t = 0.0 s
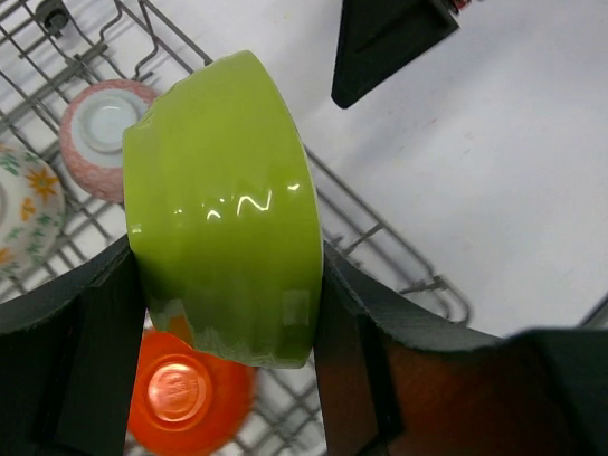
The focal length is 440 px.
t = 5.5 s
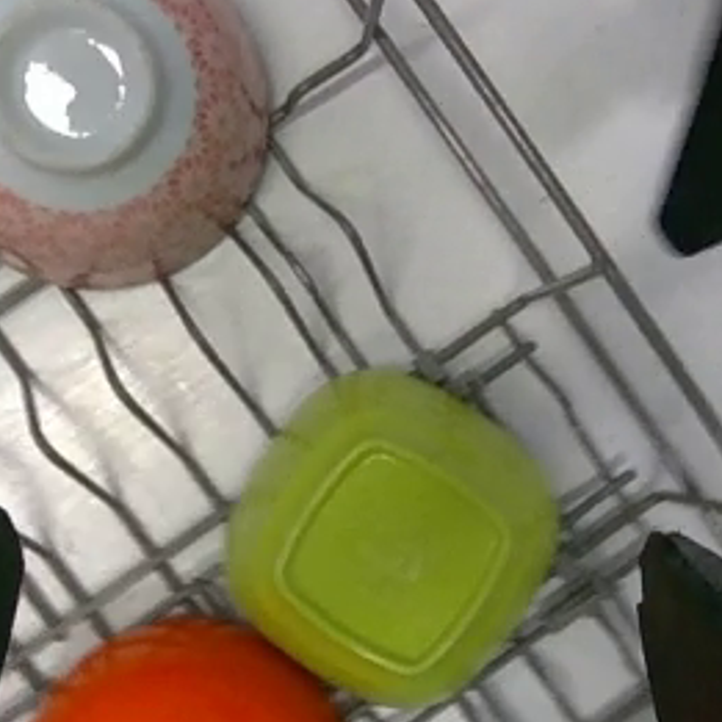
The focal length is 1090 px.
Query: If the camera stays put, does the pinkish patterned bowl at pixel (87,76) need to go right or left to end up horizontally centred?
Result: Right.
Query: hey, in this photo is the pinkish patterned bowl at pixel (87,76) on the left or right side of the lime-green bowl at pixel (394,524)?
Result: Left.
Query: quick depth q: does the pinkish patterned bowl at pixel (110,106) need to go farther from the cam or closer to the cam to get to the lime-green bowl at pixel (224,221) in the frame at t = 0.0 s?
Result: Closer.
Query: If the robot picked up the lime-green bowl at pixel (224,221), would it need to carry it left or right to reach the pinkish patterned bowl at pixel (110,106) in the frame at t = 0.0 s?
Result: Left.
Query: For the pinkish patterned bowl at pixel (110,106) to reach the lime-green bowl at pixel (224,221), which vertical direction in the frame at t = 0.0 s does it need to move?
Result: Down.
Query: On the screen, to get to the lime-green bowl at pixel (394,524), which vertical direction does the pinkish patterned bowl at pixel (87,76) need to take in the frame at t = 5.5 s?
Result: Down.
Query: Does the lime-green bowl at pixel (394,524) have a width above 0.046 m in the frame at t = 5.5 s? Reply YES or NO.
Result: YES.
